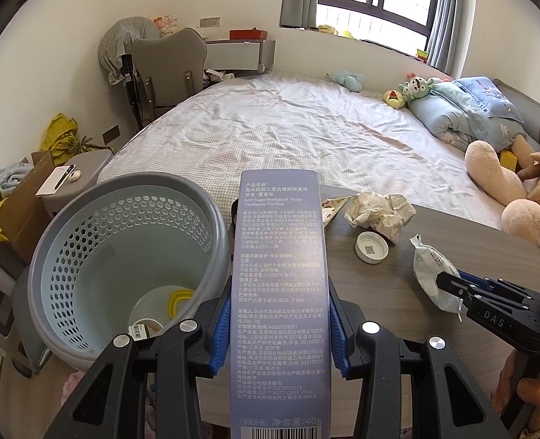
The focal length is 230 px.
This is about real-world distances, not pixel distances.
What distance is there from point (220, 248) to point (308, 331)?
0.14 metres

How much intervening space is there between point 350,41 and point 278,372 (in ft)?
6.10

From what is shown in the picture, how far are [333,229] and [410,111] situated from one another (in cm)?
148.2

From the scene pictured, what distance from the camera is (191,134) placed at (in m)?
0.64

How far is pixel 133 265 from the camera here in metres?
0.36

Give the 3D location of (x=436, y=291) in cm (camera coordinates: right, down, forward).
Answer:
(17.6, 7.3, 18.5)

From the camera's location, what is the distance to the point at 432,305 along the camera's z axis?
19.6cm

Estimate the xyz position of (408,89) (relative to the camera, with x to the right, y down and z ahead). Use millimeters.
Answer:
(884, -868, 1108)

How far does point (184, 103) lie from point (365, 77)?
1305 mm

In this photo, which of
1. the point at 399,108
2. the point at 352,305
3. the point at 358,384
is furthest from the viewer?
the point at 399,108

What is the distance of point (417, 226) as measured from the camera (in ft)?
0.93

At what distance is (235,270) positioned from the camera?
0.10 m

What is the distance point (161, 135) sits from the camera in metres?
0.63

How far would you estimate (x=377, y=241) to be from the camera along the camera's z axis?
0.830 feet

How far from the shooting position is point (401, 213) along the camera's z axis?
0.814 feet

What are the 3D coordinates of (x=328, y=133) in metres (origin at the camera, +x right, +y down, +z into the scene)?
(0.188, -0.286, 0.699)

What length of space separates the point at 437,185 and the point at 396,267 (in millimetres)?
523

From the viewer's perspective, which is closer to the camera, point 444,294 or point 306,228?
point 306,228

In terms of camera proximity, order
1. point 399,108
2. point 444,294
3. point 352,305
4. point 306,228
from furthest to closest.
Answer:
point 399,108 > point 444,294 > point 306,228 > point 352,305

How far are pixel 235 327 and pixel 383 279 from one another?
7.63 inches

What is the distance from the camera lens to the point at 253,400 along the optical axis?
0.07 meters

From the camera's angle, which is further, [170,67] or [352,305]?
[170,67]

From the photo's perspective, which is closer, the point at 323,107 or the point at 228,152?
the point at 228,152
